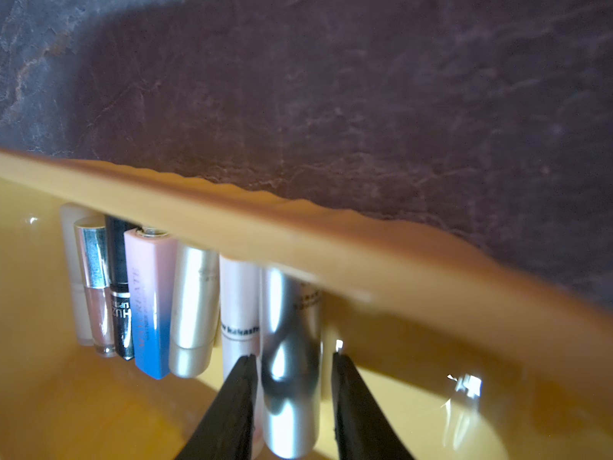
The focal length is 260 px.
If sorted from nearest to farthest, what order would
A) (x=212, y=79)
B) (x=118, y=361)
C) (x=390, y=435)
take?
(x=390, y=435) → (x=212, y=79) → (x=118, y=361)

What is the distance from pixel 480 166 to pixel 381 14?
0.050m

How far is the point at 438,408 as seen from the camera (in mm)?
94

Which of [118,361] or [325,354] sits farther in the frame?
[118,361]

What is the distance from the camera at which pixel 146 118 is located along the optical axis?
0.400 ft

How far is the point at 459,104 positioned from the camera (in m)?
0.075

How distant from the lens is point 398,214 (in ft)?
0.287

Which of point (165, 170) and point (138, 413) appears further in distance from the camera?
point (138, 413)

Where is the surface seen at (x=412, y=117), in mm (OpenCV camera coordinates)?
(32, -32, 80)

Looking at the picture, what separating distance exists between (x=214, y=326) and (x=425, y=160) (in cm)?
10.6

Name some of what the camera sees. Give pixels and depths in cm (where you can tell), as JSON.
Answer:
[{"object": "silver lipstick", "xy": [289, 414], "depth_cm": 9.1}, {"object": "storage box", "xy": [386, 286]}]

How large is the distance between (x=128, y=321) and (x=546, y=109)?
179 mm

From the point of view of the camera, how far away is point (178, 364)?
0.385ft

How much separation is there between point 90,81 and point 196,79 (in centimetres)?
7.8

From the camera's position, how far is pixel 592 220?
70 mm

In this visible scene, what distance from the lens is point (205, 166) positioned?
11.4cm

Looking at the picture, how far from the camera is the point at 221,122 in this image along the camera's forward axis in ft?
0.347

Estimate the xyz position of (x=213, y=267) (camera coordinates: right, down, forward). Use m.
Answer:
(-0.038, 0.014, 0.104)
